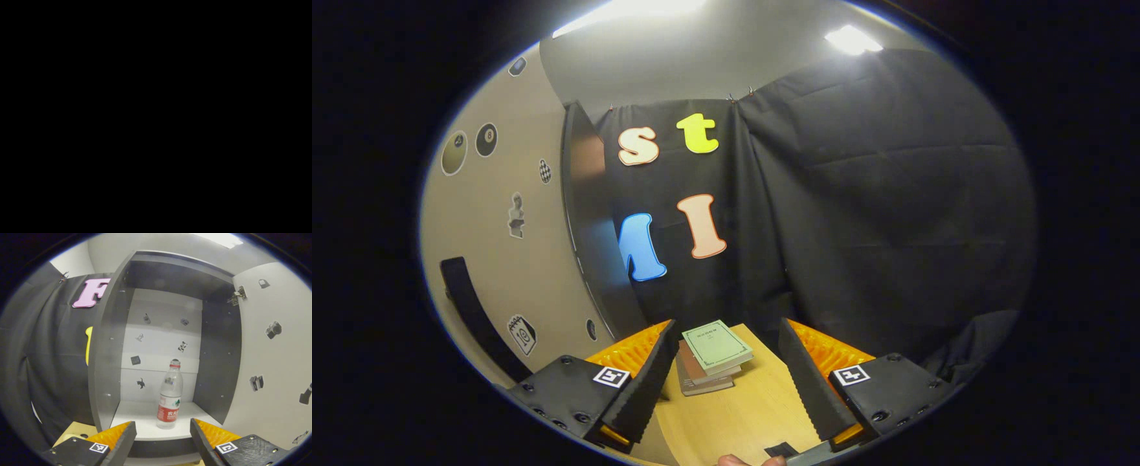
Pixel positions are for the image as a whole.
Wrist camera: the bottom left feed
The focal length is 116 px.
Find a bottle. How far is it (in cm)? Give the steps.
Position in the image: (170, 396)
Edges: (159, 392), (181, 395)
Span in pixels = √((181 − 159)² + (395 − 392)²) = 22 px
Actual span ≈ 5.9 cm
Depth = focal length × actual span / span in pixels = 116 × 5.9 / 22 = 31.1 cm
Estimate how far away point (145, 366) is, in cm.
49.5
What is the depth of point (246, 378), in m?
0.25
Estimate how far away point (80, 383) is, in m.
0.54
